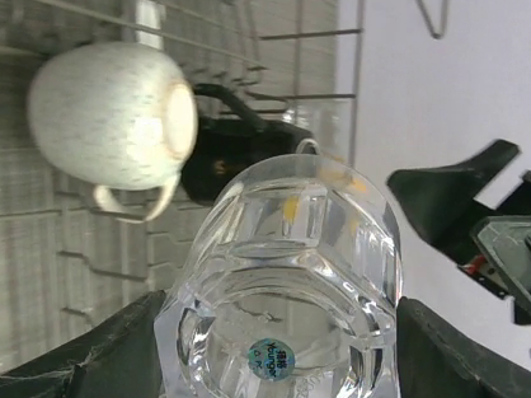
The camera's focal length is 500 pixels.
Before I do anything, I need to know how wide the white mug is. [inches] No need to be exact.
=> 4
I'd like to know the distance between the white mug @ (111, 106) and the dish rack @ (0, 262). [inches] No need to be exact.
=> 6
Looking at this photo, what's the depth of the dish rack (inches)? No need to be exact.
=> 14
